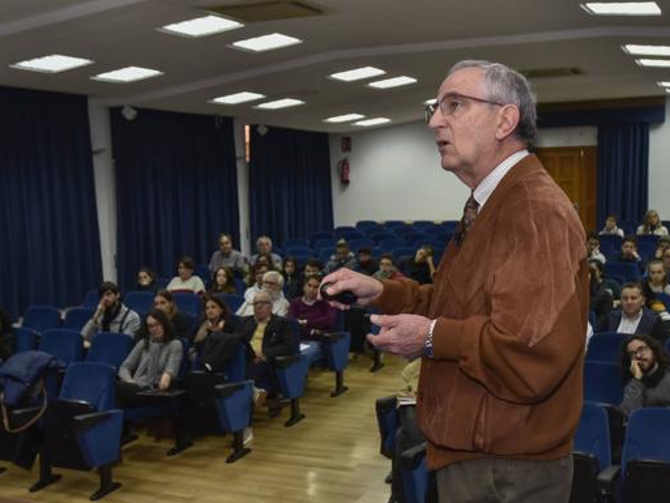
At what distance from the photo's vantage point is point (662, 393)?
173 inches

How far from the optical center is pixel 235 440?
5602mm

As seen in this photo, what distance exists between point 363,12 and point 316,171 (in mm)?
10273

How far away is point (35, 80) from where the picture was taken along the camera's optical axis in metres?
8.64

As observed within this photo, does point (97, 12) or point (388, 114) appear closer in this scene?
point (97, 12)

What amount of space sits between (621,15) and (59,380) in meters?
5.59

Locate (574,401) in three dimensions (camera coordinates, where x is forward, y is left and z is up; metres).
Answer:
(1.33, -0.40, -0.25)

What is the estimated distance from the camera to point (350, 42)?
335 inches

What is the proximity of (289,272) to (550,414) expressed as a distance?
829 centimetres

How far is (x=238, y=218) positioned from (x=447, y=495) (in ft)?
41.6

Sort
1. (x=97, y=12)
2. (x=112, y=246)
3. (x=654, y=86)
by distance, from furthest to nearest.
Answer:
(x=654, y=86) > (x=112, y=246) > (x=97, y=12)

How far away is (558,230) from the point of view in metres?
1.25

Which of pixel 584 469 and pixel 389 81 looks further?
pixel 389 81

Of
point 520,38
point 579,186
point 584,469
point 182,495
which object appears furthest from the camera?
point 579,186

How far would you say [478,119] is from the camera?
1.33 meters

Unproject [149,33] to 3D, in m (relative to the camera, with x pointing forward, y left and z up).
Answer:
(6.93, 1.61, 1.89)

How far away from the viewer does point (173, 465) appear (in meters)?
5.49

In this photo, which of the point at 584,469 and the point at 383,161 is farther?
the point at 383,161

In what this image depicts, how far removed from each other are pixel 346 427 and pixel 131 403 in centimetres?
164

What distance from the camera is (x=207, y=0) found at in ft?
19.7

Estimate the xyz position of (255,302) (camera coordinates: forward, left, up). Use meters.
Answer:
(6.60, 0.66, -0.42)

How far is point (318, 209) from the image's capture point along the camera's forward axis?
17190 millimetres

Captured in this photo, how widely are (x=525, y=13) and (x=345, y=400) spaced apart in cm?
378
